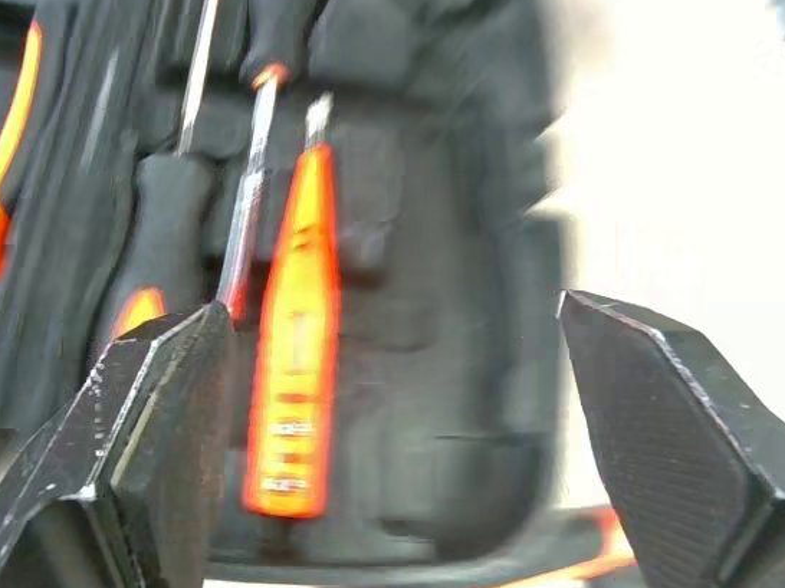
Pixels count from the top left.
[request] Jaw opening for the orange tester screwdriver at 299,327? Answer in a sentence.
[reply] It measures about 2.2 centimetres.
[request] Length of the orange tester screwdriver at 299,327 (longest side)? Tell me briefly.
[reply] Somewhere around 12.4 centimetres.
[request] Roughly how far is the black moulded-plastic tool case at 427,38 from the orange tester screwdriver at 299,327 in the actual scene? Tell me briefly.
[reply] Best guess: 11.3 centimetres.
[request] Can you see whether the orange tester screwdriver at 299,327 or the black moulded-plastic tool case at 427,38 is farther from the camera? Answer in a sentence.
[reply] I'd go with the black moulded-plastic tool case.
